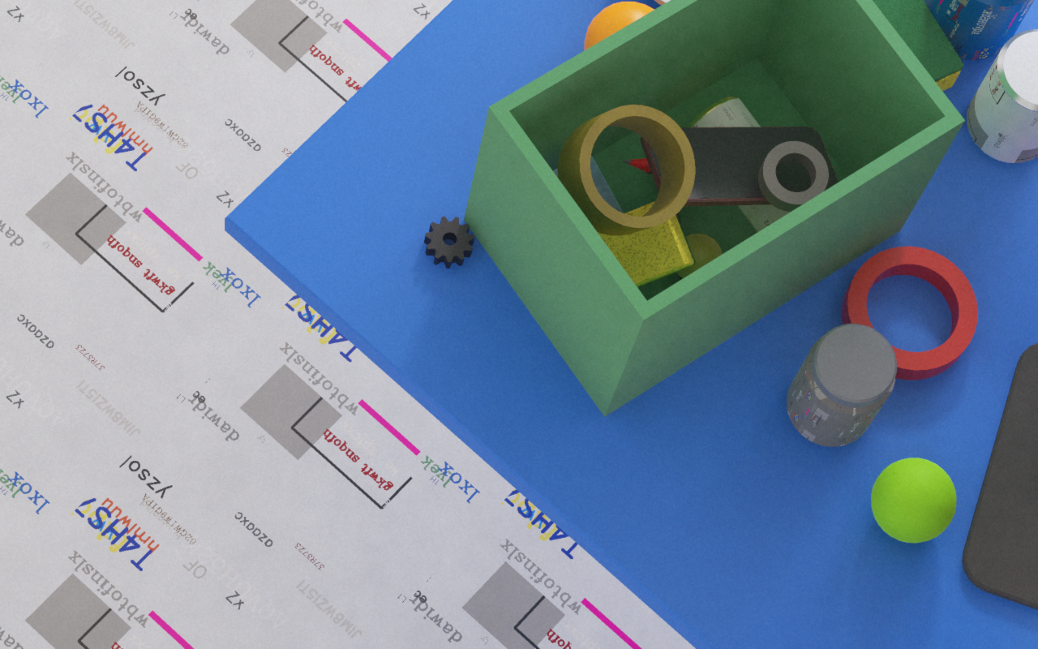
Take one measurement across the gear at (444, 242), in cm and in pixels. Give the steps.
True size ≈ 3.9 cm
Opposite edges: (424, 242), (473, 242)
Size in the image = 473 - 424 = 49 px
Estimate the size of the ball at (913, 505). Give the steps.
True size ≈ 6.5 cm
Opposite edges: (913, 457), (913, 542)
Size in the image = 542 - 457 = 85 px
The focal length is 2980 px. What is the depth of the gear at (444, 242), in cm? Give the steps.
Depth = focal length * true size / size in the image = 2980 * 3.9 / 49 = 237.2 cm
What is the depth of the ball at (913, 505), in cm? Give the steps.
Depth = focal length * true size / size in the image = 2980 * 6.5 / 85 = 227.9 cm
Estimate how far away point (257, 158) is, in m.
3.10
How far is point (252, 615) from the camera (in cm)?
292.9
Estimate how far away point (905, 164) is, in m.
2.25
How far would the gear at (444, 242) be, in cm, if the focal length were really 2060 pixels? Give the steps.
Depth = focal length * true size / size in the image = 2060 * 3.9 / 49 = 164.0 cm
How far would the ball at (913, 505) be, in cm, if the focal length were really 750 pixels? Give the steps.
Depth = focal length * true size / size in the image = 750 * 6.5 / 85 = 57.4 cm
